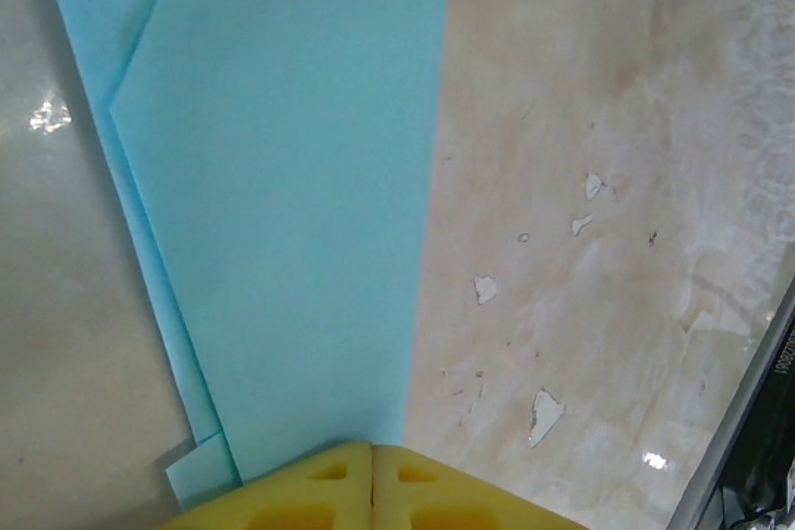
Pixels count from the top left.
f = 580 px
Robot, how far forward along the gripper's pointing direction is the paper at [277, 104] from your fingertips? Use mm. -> Approximately 9 millimetres.
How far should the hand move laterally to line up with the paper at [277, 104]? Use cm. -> Left by 1.3 centimetres.
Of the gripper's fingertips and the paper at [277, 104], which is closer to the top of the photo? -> The paper at [277, 104].
